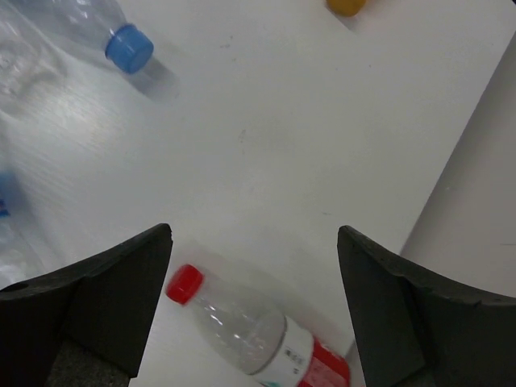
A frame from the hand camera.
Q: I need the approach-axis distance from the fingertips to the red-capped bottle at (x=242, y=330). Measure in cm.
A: 0.9
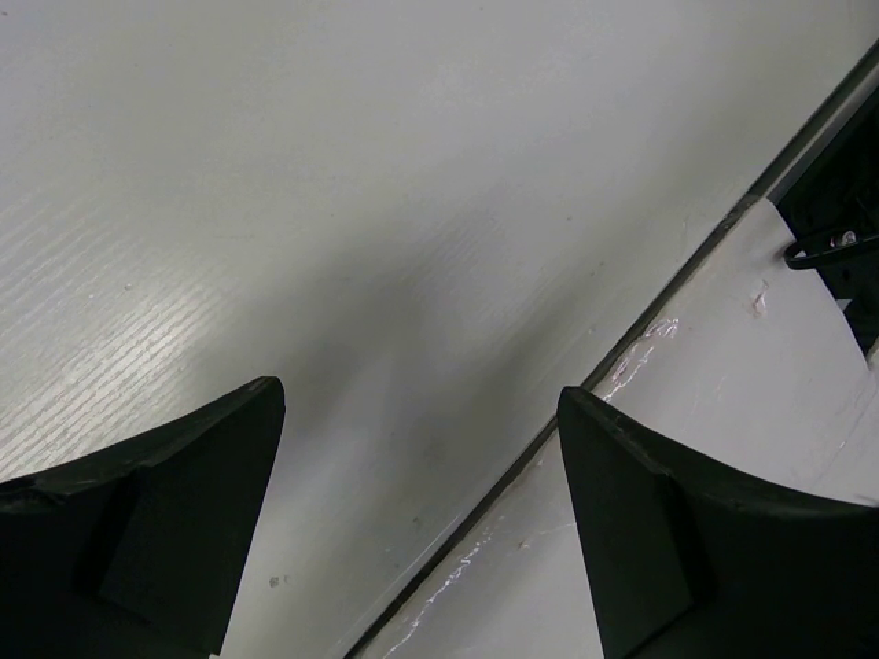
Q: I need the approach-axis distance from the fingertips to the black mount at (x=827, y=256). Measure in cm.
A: 12.7
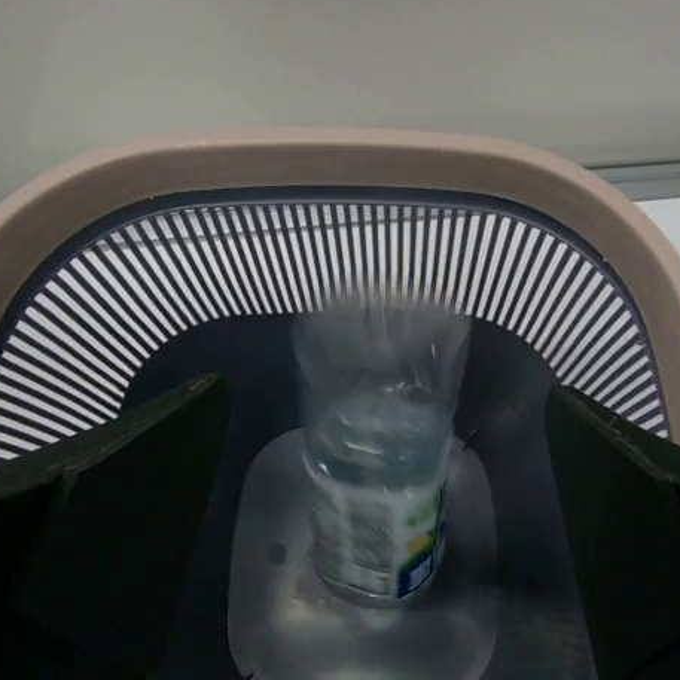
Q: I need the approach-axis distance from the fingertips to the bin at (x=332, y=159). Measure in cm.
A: 10.2
